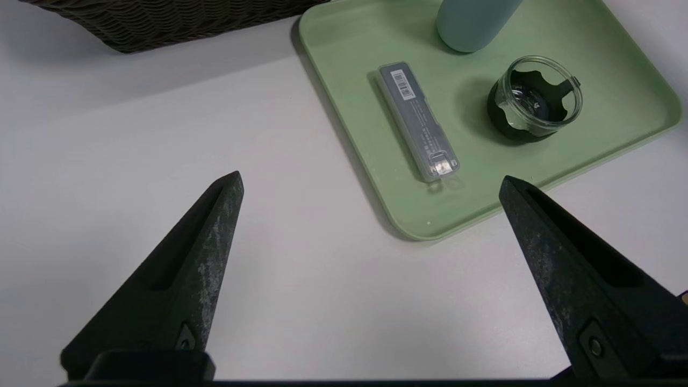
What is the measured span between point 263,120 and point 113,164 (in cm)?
13.2

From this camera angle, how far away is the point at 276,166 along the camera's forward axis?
1.022 feet

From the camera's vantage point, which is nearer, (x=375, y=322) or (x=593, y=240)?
(x=593, y=240)

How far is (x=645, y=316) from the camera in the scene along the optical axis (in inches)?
2.68

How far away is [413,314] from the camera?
11.27 inches

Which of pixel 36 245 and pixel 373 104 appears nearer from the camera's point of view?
pixel 36 245

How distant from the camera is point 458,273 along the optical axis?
30.3 centimetres

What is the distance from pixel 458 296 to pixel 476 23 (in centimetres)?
26.0

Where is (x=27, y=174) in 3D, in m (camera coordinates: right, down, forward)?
(-0.257, -0.017, 0.279)

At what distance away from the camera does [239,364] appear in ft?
0.842

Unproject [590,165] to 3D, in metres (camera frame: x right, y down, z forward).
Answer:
(0.254, -0.031, 0.353)

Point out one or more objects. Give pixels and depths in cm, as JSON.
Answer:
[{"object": "green tray", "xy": [618, 49], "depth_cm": 42.0}, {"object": "dark grey case", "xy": [418, 121], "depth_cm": 32.7}, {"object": "blue-grey tumbler", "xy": [473, 24], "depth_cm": 33.8}]

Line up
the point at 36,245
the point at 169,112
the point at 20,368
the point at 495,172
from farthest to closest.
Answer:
the point at 495,172
the point at 169,112
the point at 36,245
the point at 20,368

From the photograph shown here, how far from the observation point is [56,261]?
0.261 m

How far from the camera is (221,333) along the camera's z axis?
26.1 centimetres

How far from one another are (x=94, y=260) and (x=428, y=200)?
11.01 inches

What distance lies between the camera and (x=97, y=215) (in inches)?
10.88

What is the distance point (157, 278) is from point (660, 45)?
60.4cm
